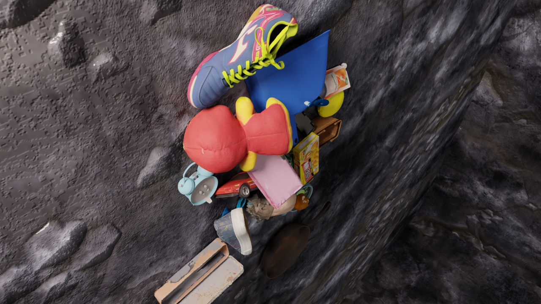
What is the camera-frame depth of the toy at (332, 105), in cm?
106.6
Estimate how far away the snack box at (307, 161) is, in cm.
102.8
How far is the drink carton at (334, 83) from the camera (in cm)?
101.6
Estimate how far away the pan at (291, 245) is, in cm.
139.5
